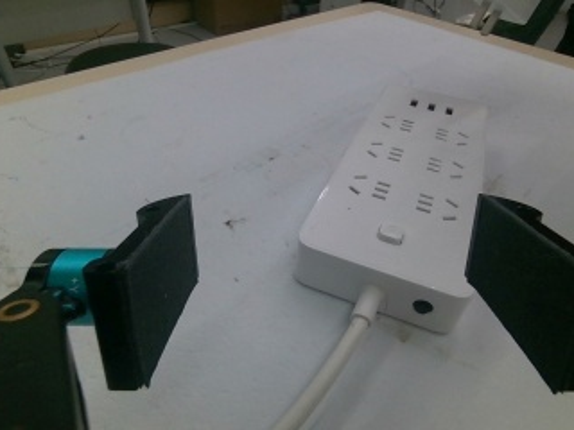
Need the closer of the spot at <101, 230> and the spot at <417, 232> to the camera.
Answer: the spot at <417, 232>
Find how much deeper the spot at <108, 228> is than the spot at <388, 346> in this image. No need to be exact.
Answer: 5 centimeters
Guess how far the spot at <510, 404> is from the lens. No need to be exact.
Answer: 16 centimeters
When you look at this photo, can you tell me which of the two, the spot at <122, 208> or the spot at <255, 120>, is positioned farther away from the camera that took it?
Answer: the spot at <255, 120>
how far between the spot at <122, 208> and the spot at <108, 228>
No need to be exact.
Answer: 2 centimeters
